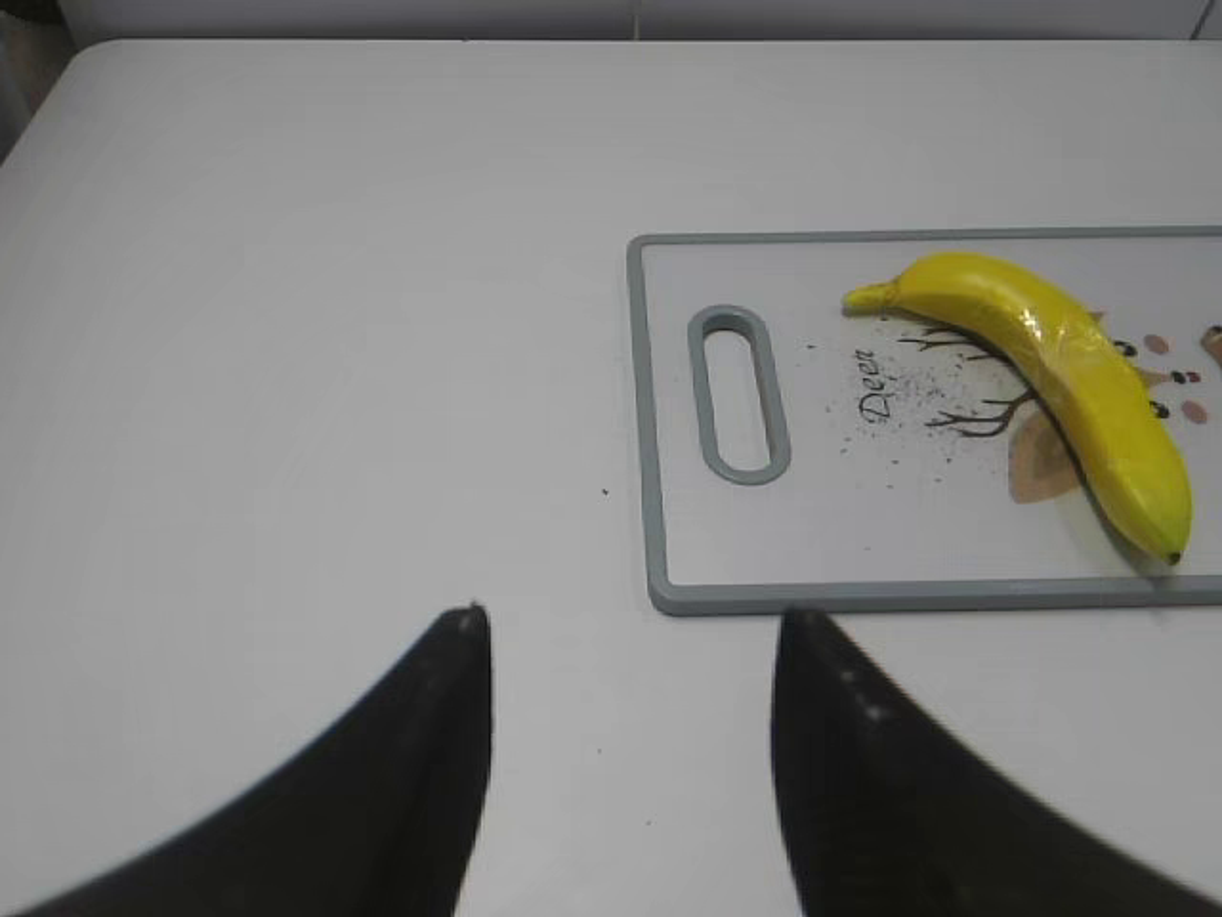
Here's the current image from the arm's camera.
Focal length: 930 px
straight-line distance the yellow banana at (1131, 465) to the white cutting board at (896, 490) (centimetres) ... 9.0
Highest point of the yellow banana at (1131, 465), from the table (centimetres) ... 3.7
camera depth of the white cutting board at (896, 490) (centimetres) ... 40.2
